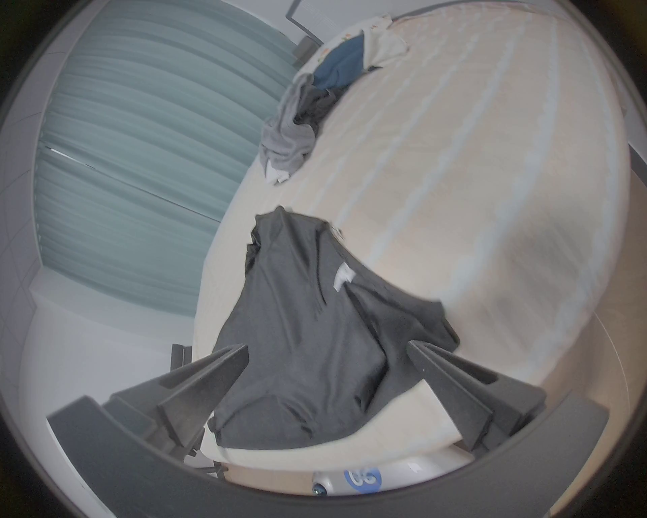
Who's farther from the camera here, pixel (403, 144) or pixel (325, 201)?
Pixel (325, 201).
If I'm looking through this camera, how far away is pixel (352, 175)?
Approximately 9.1 inches.
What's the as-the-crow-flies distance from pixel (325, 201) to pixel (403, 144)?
Approximately 5.3 inches.
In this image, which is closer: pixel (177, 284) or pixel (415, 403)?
Pixel (415, 403).
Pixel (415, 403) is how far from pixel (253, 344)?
Approximately 10.8 inches.
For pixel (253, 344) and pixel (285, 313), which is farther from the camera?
Pixel (253, 344).
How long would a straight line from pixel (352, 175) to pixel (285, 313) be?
Approximately 8.5 inches.
